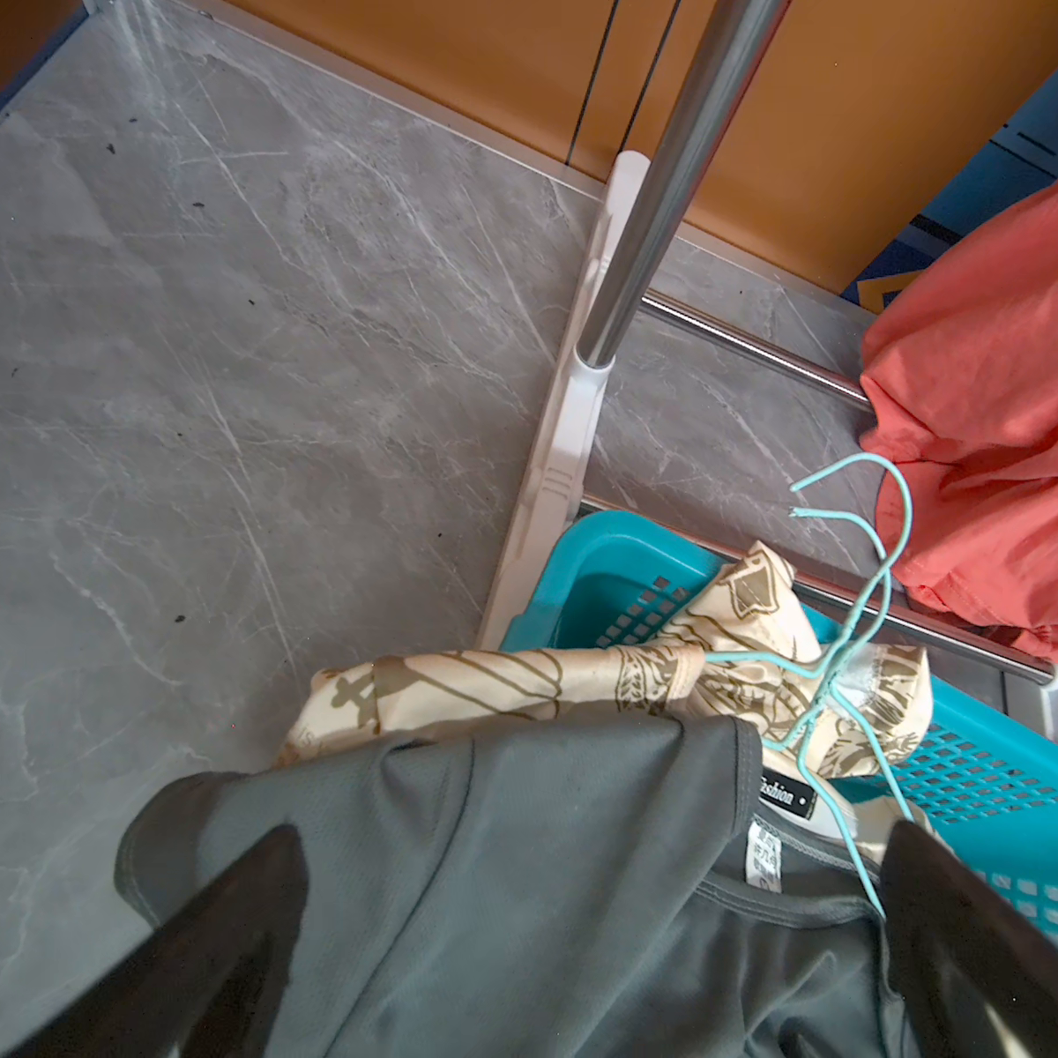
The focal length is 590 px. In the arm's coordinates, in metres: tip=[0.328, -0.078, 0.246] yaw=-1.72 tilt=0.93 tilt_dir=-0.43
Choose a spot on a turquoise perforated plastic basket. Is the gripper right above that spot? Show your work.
Turquoise perforated plastic basket: pixel (1054, 823)
Spot straight below the gripper: (486, 826)
Offset right in the picture: about 0.319 m
Offset up in the picture: about -0.007 m
Picture right, in the arm's axes = (cos(yaw), sin(yaw)) = (cos(-1.72), sin(-1.72)) = (-0.149, -0.989)
Picture up, in the arm's axes = (-sin(yaw), cos(yaw)) = (0.989, -0.149)
Move = offset right * picture right + offset up * picture up = 0.319 * (-0.149, -0.989) + (-0.007) * (0.989, -0.149) = (-0.054, -0.314) m
Target = tip + move = (0.328, -0.078) + (-0.054, -0.314) = (0.274, -0.392) m
Distance to move = sqrt((-0.054)^2 + (-0.314)^2) = 0.319 m
Lined up (within 0.02 m)? 0.319 >= 0.02, so no
